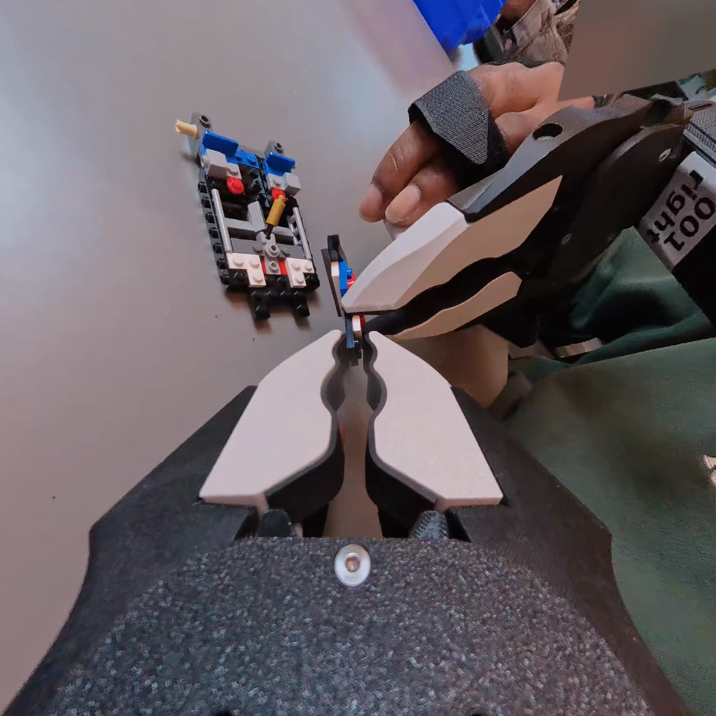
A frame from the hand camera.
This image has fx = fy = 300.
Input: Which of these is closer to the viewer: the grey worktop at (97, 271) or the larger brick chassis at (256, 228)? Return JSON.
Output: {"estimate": "grey worktop"}
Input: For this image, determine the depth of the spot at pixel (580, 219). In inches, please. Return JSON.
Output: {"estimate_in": 5.0}
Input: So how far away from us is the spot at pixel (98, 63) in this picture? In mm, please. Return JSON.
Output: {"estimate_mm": 137}
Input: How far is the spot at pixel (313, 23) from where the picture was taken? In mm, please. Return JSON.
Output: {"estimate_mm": 256}
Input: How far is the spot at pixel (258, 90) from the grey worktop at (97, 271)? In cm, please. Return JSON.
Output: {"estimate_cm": 16.6}
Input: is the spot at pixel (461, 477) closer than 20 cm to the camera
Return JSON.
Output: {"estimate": true}
